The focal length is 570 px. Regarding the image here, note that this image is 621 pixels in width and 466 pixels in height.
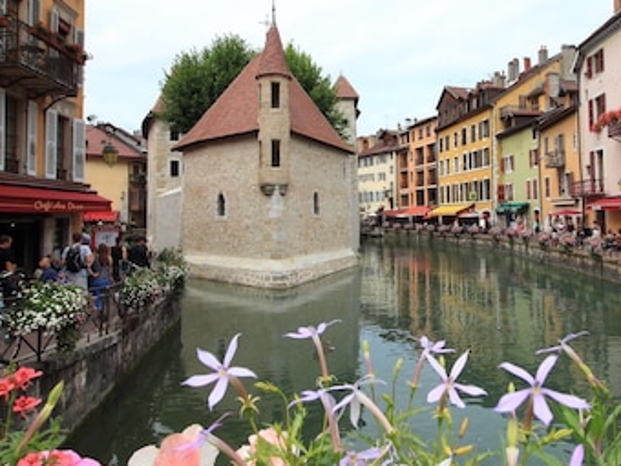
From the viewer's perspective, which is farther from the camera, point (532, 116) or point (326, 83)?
point (532, 116)

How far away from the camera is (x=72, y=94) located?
14506mm

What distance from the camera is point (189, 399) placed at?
10139 mm

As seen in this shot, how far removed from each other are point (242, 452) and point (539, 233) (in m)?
35.5

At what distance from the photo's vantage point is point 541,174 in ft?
121

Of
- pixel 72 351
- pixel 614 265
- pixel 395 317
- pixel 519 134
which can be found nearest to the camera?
pixel 72 351

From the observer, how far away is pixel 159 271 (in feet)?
49.2

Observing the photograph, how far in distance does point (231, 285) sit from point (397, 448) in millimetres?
23218

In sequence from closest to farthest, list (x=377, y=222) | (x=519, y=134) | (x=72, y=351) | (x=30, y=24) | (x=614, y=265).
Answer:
(x=72, y=351) → (x=30, y=24) → (x=614, y=265) → (x=519, y=134) → (x=377, y=222)

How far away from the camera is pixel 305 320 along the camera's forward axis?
16.0m

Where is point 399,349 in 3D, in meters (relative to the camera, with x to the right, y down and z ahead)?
(2.09, 2.68, 13.05)

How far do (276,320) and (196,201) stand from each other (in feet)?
40.8

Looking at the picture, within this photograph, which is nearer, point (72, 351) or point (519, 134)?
point (72, 351)

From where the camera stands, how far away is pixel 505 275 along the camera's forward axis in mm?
25035

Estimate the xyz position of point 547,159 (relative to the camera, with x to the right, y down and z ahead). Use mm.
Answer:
(15374, -4732, 34963)

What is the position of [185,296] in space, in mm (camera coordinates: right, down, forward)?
(-4561, 2341, 21934)

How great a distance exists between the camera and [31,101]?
1417cm

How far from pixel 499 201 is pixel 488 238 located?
6.00m

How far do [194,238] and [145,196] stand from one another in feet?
61.1

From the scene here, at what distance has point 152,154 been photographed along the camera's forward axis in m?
35.8

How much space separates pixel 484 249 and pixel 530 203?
5157 mm

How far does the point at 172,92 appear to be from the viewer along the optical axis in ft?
110
